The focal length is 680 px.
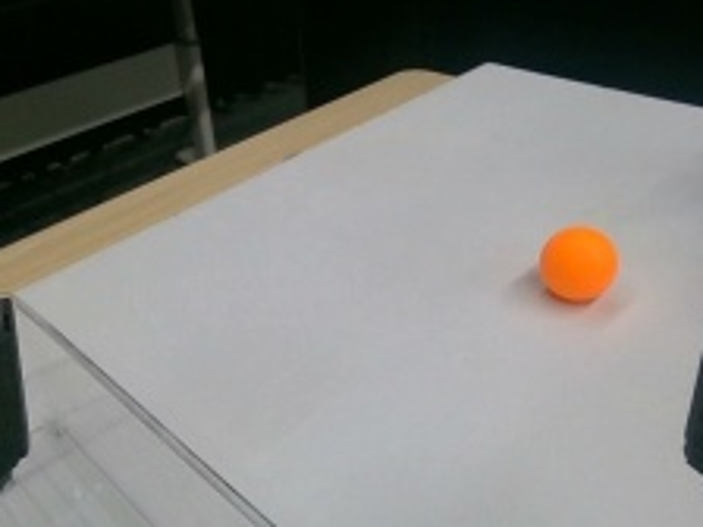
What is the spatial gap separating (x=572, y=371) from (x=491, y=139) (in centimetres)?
27.6

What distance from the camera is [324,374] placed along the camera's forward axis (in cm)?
35.0

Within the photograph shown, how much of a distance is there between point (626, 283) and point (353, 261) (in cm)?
16.0

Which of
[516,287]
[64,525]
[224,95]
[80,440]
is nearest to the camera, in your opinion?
[64,525]

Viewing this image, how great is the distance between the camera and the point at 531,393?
13.24 inches

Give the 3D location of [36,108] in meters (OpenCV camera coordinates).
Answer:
(-0.805, -0.397, 1.682)

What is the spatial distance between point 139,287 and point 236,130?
78.68 inches

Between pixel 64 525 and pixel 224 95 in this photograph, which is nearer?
pixel 64 525

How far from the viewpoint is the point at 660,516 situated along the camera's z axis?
0.915ft

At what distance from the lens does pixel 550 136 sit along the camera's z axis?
578 millimetres

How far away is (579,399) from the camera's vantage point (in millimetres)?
332

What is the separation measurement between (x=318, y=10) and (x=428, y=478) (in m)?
1.433

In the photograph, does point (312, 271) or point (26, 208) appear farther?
point (26, 208)

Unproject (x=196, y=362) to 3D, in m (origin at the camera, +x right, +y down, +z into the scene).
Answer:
(-0.084, 0.053, 0.359)

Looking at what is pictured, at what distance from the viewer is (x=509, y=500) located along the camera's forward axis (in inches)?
11.24

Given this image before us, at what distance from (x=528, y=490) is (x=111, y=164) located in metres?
2.050

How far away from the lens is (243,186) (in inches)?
20.56

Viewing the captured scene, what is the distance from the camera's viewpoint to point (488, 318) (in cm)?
38.4

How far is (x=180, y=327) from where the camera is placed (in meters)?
0.383

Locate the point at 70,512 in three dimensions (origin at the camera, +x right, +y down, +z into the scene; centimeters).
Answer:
(-12.0, 10.7, 27.9)

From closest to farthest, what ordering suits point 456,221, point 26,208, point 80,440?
point 80,440 → point 456,221 → point 26,208

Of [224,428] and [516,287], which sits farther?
[516,287]

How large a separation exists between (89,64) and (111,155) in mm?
384
